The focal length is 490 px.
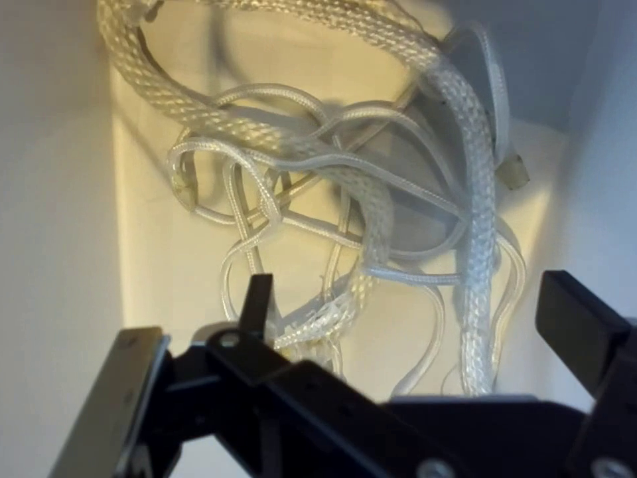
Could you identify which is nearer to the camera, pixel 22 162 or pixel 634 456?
pixel 634 456

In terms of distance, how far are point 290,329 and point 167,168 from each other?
0.436 ft

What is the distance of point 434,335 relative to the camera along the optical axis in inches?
12.94

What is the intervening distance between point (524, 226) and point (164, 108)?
22.6cm

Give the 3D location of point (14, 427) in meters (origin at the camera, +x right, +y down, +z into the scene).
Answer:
(-0.169, 0.105, 0.272)

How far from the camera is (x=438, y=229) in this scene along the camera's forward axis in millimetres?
299

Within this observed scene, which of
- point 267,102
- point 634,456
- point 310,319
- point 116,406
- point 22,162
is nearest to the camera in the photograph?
point 634,456

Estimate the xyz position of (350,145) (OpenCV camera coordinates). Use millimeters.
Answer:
(19, -55, 287)

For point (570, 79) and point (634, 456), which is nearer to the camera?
point (634, 456)

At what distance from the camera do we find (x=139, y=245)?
0.333 metres

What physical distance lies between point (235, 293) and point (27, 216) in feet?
0.440

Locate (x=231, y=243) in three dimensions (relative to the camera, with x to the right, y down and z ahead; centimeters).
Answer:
(-5.7, 0.3, 32.4)

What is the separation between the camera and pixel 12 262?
25.0cm

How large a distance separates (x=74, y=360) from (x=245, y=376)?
265 mm

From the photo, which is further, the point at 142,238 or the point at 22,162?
the point at 142,238

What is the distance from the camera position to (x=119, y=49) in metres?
0.281

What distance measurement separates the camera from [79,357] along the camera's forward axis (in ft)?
1.060

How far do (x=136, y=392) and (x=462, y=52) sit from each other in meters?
0.240

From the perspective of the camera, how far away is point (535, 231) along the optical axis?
0.290 metres

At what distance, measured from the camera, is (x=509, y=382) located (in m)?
0.303

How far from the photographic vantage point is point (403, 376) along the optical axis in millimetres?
345

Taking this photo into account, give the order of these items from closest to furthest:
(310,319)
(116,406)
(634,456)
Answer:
1. (634,456)
2. (116,406)
3. (310,319)

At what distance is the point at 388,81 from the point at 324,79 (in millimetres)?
37
